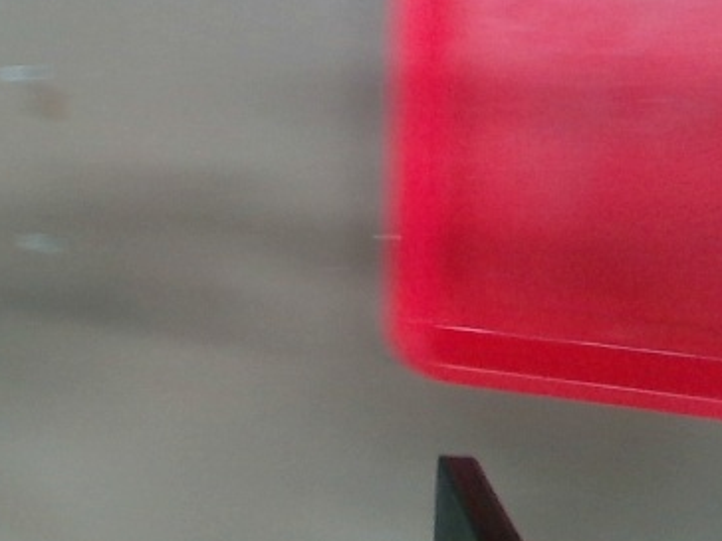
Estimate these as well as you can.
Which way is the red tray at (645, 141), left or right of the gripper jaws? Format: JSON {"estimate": "right"}
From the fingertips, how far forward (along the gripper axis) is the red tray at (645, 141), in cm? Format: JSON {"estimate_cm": 27.7}
